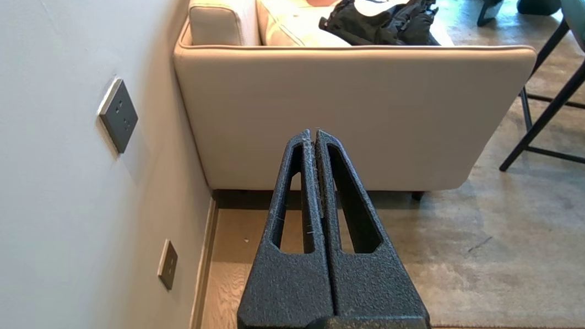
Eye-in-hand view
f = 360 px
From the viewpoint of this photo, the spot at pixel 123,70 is 56.1 cm away.
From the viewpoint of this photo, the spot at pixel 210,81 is 84.4 cm away.
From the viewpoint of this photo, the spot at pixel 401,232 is 125.6 cm away.
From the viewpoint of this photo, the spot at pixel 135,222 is 61.3 cm away.
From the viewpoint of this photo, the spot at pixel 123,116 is 54.0 cm away.
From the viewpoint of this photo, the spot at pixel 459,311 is 109.1 cm away.
